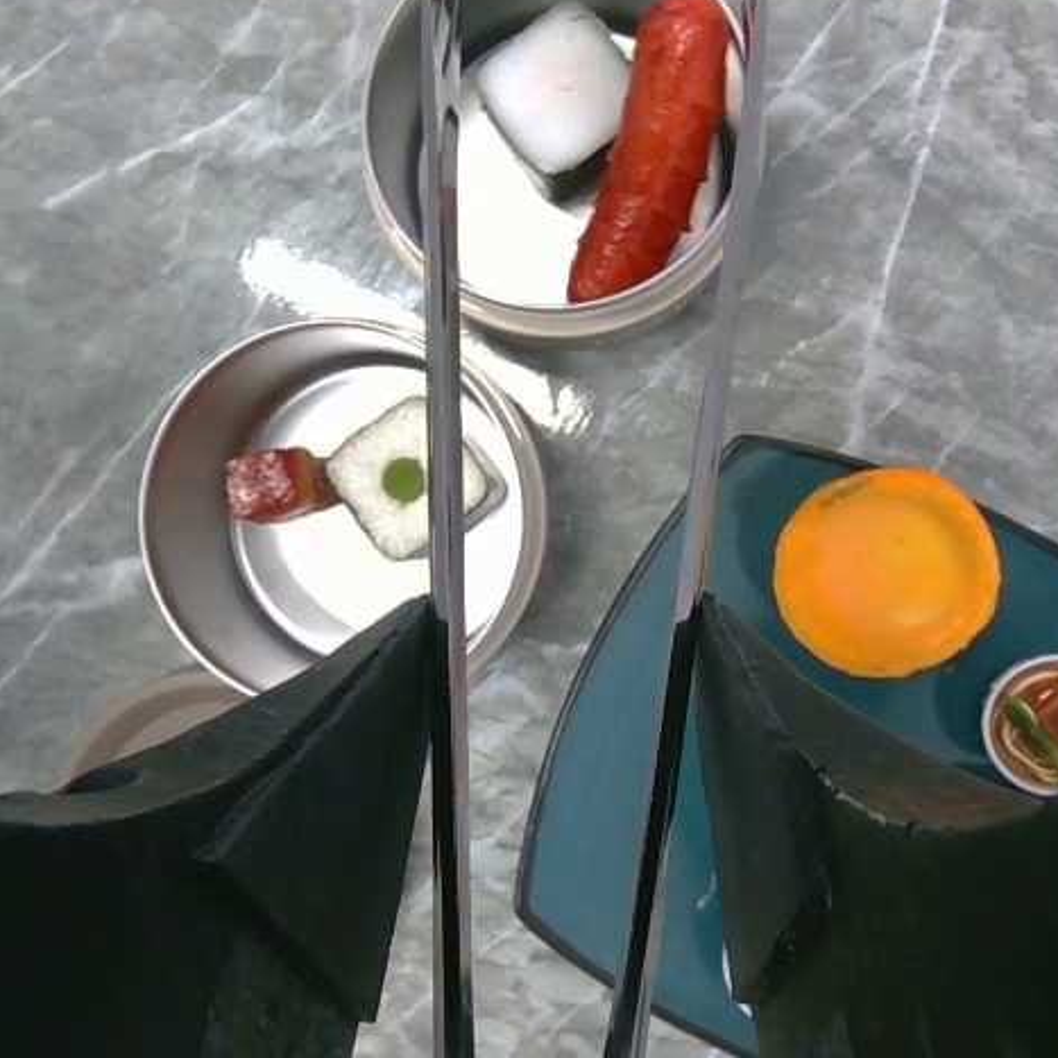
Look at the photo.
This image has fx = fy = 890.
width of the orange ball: 63 mm
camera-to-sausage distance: 249 mm
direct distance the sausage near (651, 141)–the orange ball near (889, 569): 139 mm
